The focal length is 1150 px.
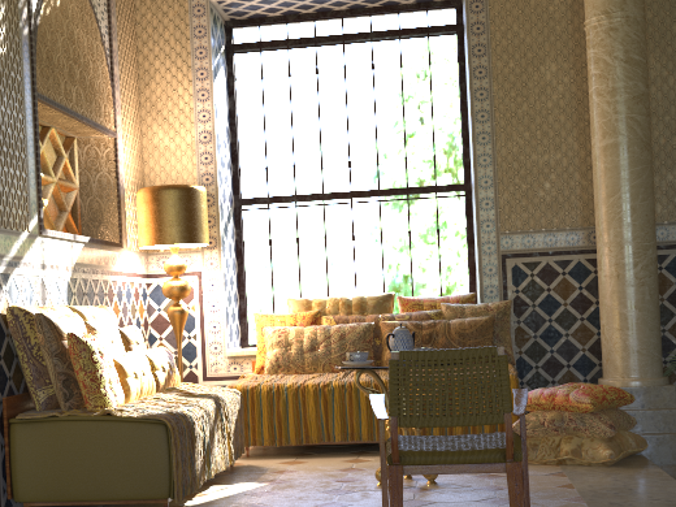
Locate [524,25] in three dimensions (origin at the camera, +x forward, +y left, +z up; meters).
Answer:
(12.65, -1.98, 2.43)

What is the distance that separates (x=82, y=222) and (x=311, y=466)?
131 inches

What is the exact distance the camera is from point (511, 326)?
41.1 feet

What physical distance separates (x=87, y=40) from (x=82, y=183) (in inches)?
55.2

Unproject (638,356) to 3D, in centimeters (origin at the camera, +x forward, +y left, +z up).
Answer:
(1148, -293, -102)

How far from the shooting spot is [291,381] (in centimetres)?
1153

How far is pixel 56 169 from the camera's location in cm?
1080

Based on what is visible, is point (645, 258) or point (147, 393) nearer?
point (147, 393)

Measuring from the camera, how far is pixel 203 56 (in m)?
13.0

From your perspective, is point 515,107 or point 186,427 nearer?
point 186,427

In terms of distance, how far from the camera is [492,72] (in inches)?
498

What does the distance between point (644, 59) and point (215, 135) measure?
15.0 ft

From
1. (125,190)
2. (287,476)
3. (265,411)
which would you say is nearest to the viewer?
(287,476)

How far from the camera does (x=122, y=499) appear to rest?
814 centimetres

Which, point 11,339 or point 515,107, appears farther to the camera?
point 515,107

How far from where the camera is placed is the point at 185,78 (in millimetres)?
12967

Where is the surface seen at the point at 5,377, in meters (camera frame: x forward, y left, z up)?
(8.48, 2.50, -0.93)

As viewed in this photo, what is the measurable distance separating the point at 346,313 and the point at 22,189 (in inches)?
171

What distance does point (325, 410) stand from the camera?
11316mm

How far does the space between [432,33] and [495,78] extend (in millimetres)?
1396

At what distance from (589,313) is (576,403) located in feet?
8.44

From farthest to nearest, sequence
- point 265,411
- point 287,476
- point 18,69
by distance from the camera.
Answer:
point 265,411, point 287,476, point 18,69

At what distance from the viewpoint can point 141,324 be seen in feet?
40.9
